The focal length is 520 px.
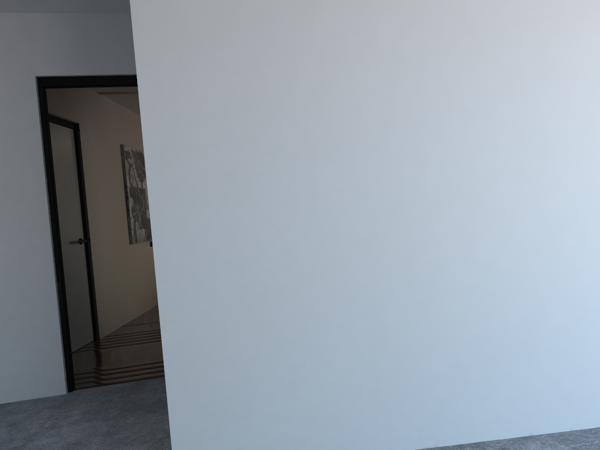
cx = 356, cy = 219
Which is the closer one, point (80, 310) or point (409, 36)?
point (409, 36)

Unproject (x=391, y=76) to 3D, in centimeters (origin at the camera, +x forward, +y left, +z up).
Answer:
(220, -15, 61)

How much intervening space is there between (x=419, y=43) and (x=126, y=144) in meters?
4.98

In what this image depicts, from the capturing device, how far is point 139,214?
6315 mm

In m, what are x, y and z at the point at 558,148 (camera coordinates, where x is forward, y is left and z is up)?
(2.27, -0.89, 0.31)

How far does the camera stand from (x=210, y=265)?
2151 mm

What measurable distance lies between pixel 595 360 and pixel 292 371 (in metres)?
1.34

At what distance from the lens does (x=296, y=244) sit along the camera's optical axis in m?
2.18

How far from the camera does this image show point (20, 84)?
10.9 feet

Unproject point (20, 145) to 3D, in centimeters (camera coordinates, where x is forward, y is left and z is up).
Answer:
(333, 217, 48)

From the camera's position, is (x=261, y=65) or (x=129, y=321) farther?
(x=129, y=321)

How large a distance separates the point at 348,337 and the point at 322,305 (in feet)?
0.58

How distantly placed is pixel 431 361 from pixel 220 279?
0.97 metres

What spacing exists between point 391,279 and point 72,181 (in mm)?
3863

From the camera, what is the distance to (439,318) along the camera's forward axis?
224cm

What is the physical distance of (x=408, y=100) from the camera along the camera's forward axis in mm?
2208

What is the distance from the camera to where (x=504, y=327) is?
7.42 ft

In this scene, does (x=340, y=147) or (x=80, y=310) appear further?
(x=80, y=310)

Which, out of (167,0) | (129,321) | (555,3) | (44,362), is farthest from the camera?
(129,321)

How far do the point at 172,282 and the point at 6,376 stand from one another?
2.04 meters

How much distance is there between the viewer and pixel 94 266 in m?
5.02

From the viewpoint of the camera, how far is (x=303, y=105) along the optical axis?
2170 mm

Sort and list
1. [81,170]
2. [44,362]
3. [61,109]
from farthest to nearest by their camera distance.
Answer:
[81,170] → [61,109] → [44,362]
